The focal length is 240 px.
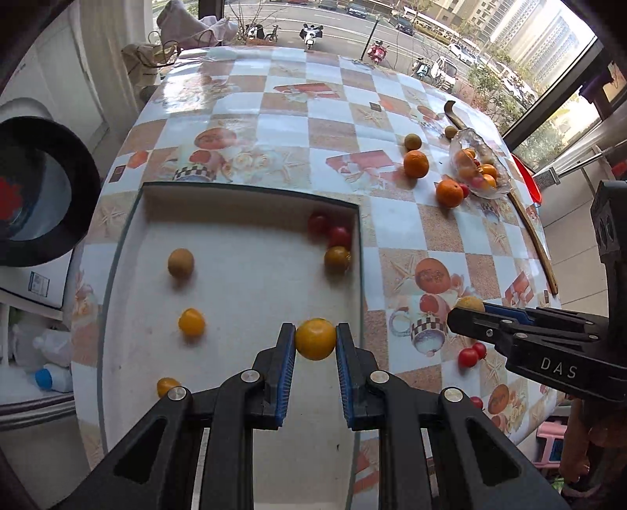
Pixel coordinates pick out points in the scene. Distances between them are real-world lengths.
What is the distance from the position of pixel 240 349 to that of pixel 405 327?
0.510ft

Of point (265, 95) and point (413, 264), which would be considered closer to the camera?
point (413, 264)

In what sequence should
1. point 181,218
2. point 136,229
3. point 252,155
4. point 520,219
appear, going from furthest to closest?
point 520,219 > point 252,155 > point 181,218 > point 136,229

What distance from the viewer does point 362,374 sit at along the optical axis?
83 millimetres

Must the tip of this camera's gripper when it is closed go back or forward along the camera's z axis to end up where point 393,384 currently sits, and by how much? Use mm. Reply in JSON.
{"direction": "back", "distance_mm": 57}

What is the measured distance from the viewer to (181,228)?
20.3 cm

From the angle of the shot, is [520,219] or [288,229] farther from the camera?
[520,219]

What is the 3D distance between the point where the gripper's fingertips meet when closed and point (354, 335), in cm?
7.0

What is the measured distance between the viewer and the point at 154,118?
0.239 m

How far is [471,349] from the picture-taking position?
218mm

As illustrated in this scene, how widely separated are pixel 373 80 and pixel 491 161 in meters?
0.273

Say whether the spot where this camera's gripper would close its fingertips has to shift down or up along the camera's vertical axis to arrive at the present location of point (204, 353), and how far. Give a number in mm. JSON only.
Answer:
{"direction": "down", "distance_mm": 35}

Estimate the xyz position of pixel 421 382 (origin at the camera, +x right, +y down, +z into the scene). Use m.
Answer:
(0.107, 0.116, 0.211)

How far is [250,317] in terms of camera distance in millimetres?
193

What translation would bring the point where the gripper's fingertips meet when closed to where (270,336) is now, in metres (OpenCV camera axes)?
(-0.037, 0.022, 0.060)

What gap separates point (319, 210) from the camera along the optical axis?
0.219m

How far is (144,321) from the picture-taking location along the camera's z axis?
170mm

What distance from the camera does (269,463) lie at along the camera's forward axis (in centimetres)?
15.3

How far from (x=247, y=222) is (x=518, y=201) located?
0.489 meters

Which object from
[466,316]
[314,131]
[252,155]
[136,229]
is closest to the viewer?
[466,316]

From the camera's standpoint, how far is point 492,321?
0.121 m

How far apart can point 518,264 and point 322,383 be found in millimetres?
365

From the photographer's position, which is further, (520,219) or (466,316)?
(520,219)

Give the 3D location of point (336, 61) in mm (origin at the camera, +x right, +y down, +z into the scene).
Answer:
(41, -415, 352)

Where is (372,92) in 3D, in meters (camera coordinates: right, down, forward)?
(0.102, -0.320, 0.348)

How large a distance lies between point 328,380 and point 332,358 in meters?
0.019

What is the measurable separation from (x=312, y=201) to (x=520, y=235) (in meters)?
0.396
